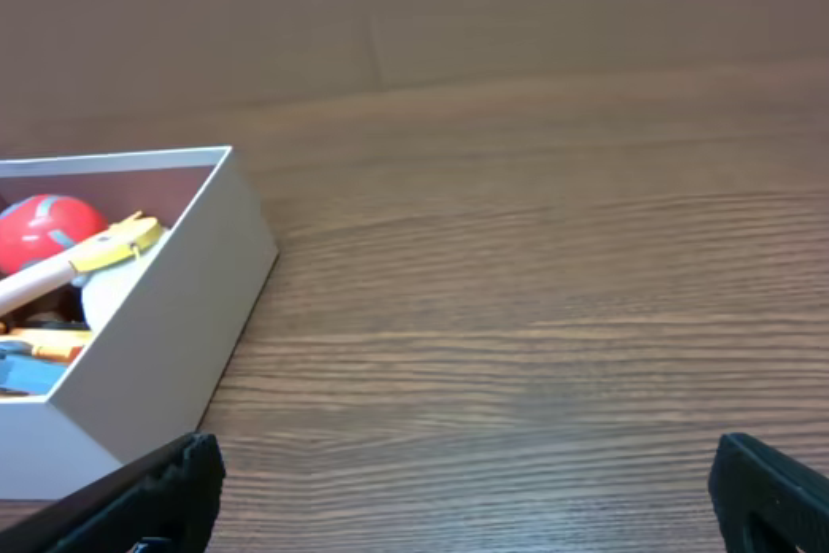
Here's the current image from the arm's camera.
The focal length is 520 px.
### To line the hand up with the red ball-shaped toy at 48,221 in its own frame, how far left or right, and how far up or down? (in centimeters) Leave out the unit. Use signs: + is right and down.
-23.8, 2.3

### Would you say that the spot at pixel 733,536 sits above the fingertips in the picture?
no

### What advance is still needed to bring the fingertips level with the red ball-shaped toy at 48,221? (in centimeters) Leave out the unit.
20.6

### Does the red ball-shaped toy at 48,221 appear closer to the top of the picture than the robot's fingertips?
yes

